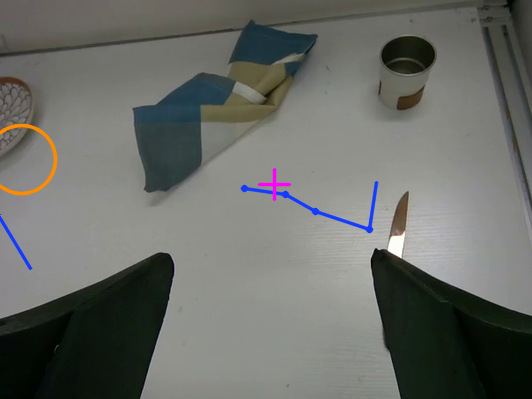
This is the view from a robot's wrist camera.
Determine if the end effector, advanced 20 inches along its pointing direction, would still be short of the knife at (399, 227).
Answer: No
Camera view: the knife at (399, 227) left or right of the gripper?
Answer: right
